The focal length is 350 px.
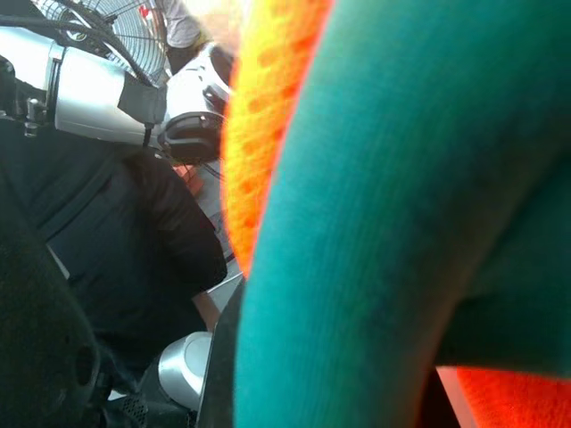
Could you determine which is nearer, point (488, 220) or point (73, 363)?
point (488, 220)

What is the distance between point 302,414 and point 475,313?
0.038 m

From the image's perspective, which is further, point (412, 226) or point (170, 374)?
point (170, 374)

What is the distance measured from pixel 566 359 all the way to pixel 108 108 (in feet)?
1.056

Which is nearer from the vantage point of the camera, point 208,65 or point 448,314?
point 448,314

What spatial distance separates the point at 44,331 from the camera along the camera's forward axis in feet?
0.716

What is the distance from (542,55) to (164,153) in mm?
309

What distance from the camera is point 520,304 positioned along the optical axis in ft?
0.211

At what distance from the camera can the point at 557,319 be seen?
6.3 cm

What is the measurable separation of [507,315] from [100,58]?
337 mm

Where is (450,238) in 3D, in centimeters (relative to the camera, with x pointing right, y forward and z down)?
(2.8, 5.8, 0.4)

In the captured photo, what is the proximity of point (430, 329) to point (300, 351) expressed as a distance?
0.024m

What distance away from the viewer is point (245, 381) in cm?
6.6

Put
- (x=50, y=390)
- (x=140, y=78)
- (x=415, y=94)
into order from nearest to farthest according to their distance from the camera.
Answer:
1. (x=415, y=94)
2. (x=50, y=390)
3. (x=140, y=78)

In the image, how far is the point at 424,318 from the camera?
0.205ft

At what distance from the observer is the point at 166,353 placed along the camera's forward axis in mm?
428

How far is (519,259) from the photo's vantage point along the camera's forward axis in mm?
62

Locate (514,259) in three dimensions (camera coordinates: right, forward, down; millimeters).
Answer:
(42, 62, 8)

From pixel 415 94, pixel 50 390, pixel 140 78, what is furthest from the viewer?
pixel 140 78

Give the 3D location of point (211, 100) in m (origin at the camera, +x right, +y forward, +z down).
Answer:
(-0.058, 0.295, -0.095)

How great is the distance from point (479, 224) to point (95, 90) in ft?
1.019

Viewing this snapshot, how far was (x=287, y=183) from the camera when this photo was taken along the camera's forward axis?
0.197ft

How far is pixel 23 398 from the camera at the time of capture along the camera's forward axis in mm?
195
